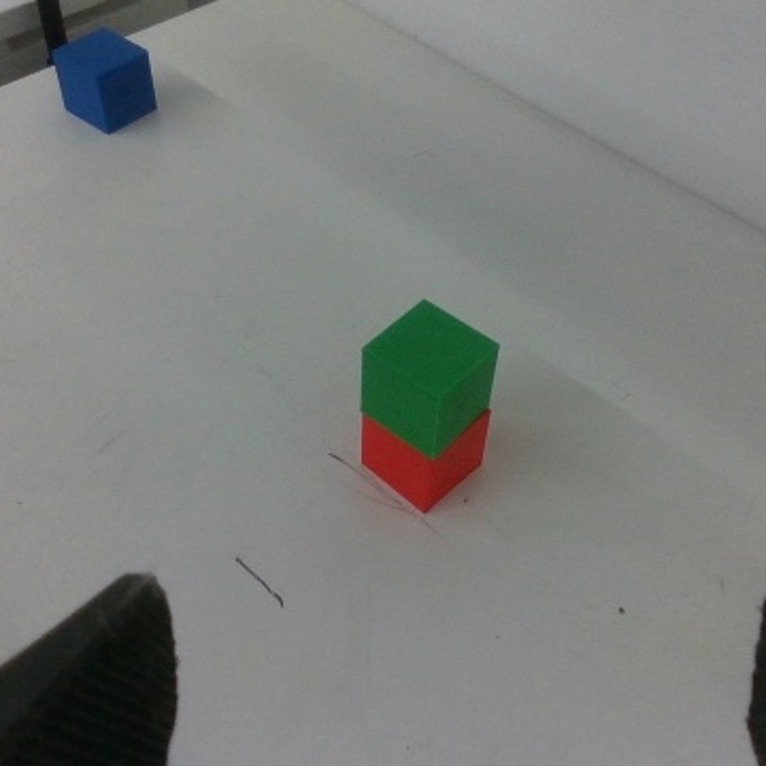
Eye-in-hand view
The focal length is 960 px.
deeper of the green cube at pixel <430, 358> and the blue cube at pixel <101, 62> - The blue cube.
range the blue cube at pixel <101, 62> to the green cube at pixel <430, 358> - 410 mm.
true width of the green cube at pixel <430, 358> - 68 mm.
